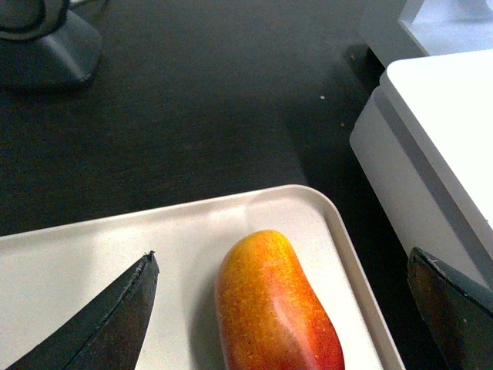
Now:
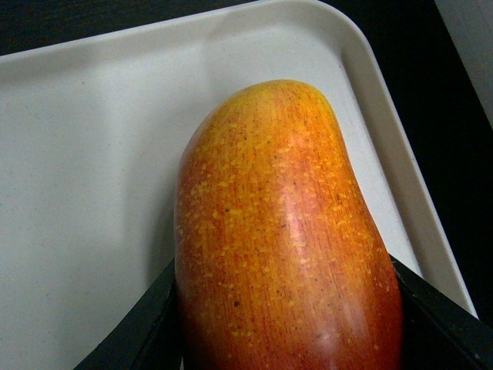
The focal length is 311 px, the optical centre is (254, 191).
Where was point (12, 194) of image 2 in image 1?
hidden
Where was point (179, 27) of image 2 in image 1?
[233, 198]
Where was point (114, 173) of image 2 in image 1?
[190, 278]
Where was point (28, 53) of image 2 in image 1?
[152, 209]
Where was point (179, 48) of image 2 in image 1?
[232, 209]
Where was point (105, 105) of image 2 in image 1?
[188, 238]
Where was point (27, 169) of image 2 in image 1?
hidden
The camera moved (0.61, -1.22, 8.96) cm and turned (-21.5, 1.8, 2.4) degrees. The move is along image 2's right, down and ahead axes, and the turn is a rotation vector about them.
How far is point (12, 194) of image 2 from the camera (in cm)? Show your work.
Match in image 1: hidden, so can't triangulate
Estimated depth ~ 11.6 cm
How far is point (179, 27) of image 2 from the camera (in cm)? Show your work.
Match in image 1: (233, 198)
Lens distortion: small
Corrected for the turn = (233, 198) rotated by (21.5, -1.8, -2.4) degrees = (219, 78)
Parallax in y = 78 - 27 = 51 px
Pixels from centre = 78 - 191 = -113 px
Depth = (focal length * move down - pixels from centre * move ahead) / parallax = (311 * (-1.22) - (-113) * 8.96) / 51 = (-379.42 - (-1012.48)) / 51 = 633.06 / 51 = 12.4 cm
